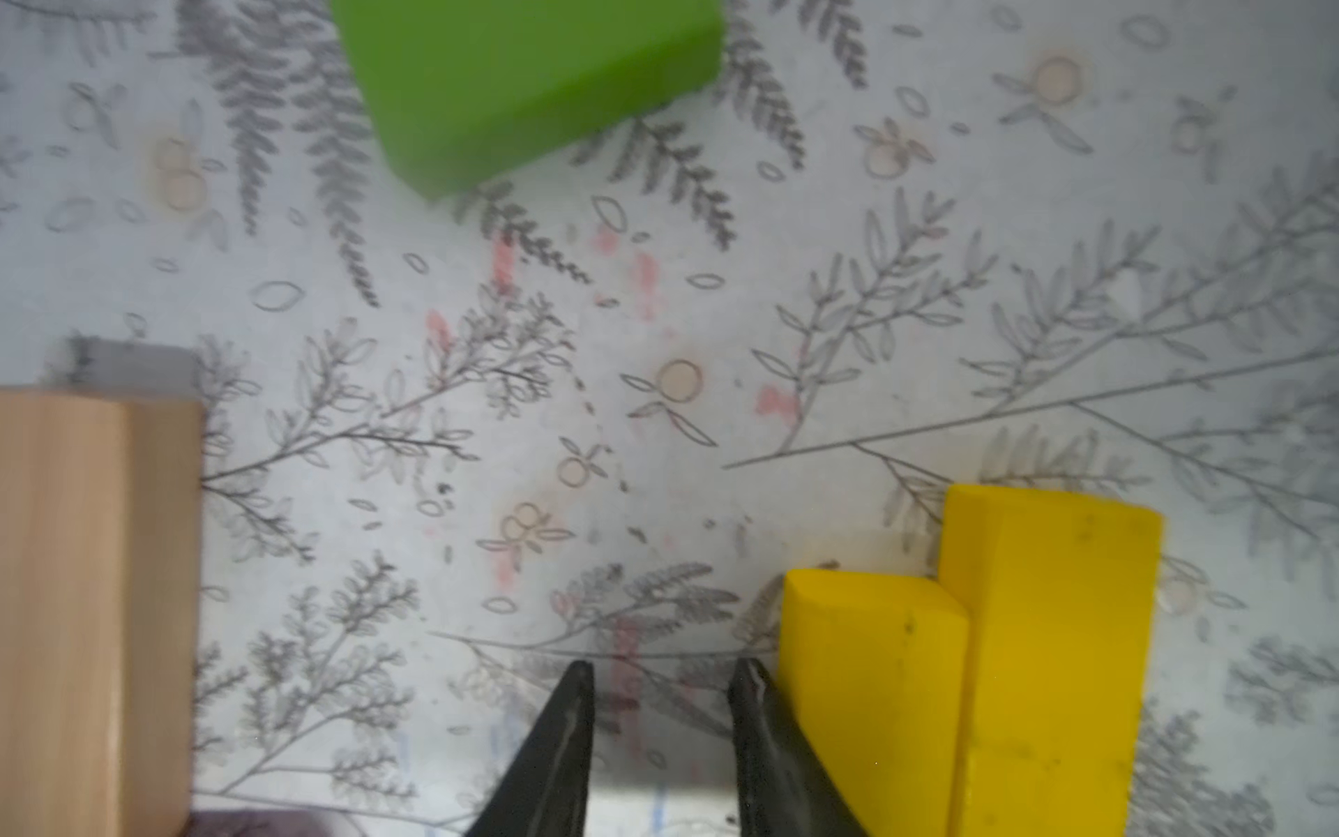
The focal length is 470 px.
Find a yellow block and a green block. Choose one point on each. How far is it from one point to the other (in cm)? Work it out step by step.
Yellow block: pixel (872, 632), depth: about 7.9 cm
Green block: pixel (485, 79), depth: about 7.9 cm
Gap in the image plane: about 10.8 cm
Depth gap = 7.9 - 7.9 = 0.0 cm
Straight-line distance = sqrt(gap in the image plane^2 + depth gap^2) = sqrt(10.8^2 + 0.0^2) = 10.8 cm
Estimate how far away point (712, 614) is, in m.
0.10
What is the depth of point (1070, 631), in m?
0.08
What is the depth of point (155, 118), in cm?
9.5
